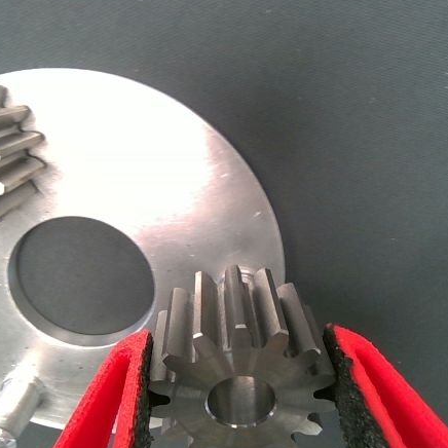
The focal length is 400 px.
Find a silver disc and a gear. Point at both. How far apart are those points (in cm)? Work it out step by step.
Silver disc: pixel (137, 163), depth ~ 11.5 cm
Gear: pixel (239, 359), depth ~ 8.1 cm
Offset in the image plane ~ 5.4 cm
Depth offset = 11.5 - 8.1 = 3.4 cm
Straight-line distance = sqrt(offset in the image plane**2 + depth offset**2) = sqrt(5.4**2 + 3.4**2) = 6.4 cm
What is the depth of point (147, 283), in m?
0.136
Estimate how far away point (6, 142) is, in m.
0.096
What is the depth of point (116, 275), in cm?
13.5
